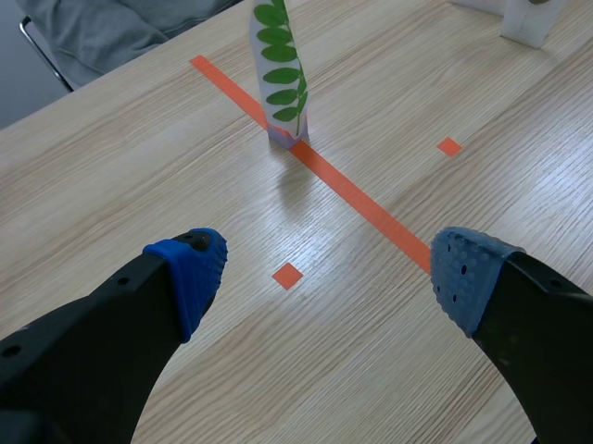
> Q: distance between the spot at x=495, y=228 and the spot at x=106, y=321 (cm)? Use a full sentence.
distance from the spot at x=495, y=228 to the spot at x=106, y=321 is roughly 33.6 centimeters
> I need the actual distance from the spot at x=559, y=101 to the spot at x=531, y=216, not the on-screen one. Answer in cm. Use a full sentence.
A straight line from the spot at x=559, y=101 to the spot at x=531, y=216 would be 16.2 centimeters long.
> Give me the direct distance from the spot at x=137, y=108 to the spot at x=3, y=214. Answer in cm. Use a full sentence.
The direct distance between the spot at x=137, y=108 and the spot at x=3, y=214 works out to 19.0 centimeters.
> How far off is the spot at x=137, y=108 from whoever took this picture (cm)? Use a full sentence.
The spot at x=137, y=108 has a depth from the camera of 45.1 centimeters.
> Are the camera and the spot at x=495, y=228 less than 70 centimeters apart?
yes
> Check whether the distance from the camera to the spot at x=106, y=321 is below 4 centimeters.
no
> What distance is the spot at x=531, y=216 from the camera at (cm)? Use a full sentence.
The estimated depth of the spot at x=531, y=216 from the camera is 33.3 centimeters.
